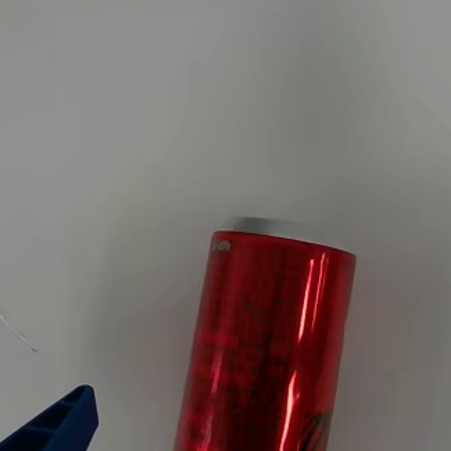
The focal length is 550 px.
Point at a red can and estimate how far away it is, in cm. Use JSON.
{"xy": [260, 390], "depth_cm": 16.7}
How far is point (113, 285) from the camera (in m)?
0.223
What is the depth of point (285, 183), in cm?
22.4
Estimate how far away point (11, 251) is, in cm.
22.6
